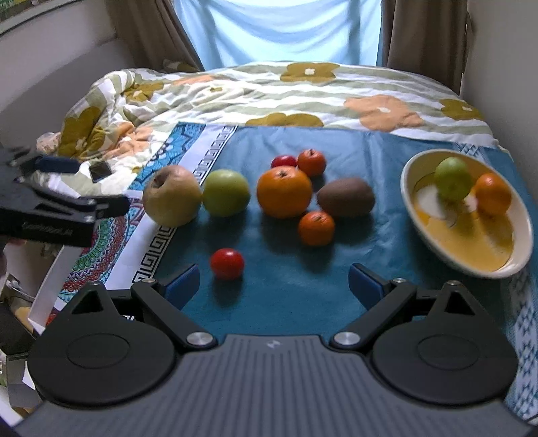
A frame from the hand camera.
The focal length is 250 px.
Pulled directly away from the camera, would the blue drape lead the way ahead of the green apple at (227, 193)?
yes

With y measured downward from the top of the image, whose center has the higher y number, the green apple or the blue drape?
the green apple

